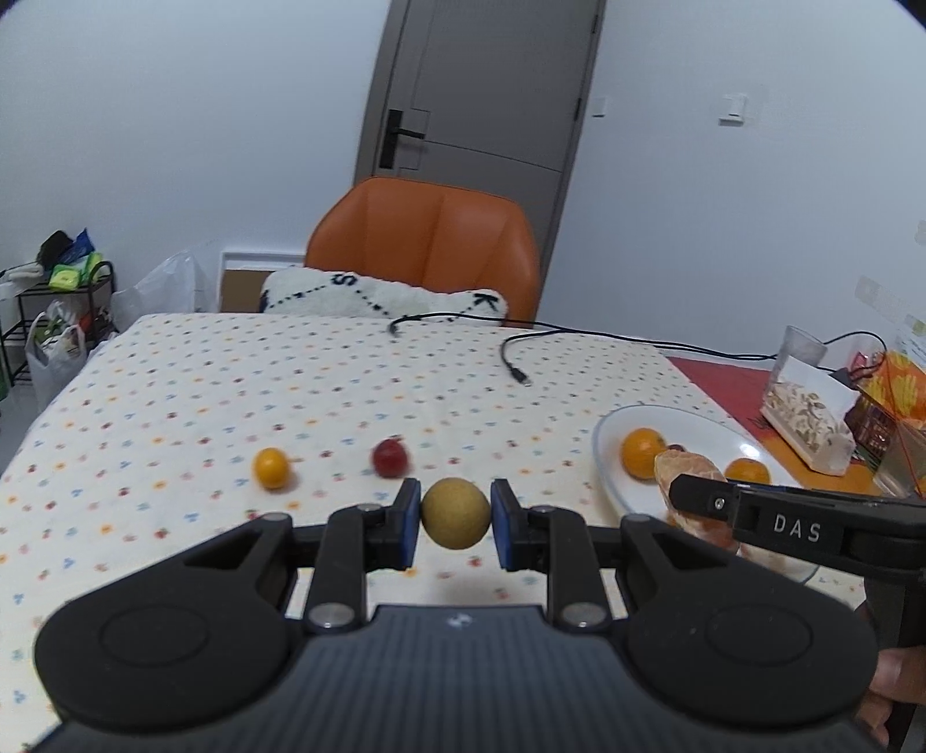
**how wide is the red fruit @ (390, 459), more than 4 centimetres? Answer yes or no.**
No

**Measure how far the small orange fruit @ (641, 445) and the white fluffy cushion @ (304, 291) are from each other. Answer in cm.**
Straight line: 66.2 centimetres.

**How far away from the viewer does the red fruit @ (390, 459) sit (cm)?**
Looks like 26.9 centimetres.

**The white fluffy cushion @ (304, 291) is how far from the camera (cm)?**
Maybe 75.5 centimetres.

